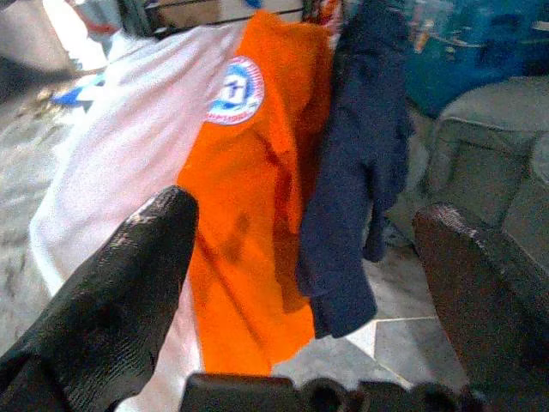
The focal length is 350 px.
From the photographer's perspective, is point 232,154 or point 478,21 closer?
point 232,154

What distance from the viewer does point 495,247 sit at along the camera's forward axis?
0.073 m

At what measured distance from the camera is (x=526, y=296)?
0.204 feet

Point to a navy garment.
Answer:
(360,163)

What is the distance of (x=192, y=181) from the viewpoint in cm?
29.6

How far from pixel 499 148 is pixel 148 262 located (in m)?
0.732

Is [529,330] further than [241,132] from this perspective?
No

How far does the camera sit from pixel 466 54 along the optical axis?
721mm

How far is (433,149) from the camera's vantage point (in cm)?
78.7

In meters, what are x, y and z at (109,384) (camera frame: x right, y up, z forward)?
(-0.030, -0.032, 0.063)

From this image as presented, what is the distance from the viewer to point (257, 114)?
322 mm

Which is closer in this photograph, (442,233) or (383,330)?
(442,233)

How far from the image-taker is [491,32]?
0.679 meters

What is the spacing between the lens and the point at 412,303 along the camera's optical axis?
92.3cm

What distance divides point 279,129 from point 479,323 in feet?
0.927

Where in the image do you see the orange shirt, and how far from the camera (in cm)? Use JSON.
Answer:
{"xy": [258, 196], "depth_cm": 33.5}

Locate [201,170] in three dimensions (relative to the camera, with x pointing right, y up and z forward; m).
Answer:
(-0.065, 0.029, 0.300)

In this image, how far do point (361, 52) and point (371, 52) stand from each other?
11 mm
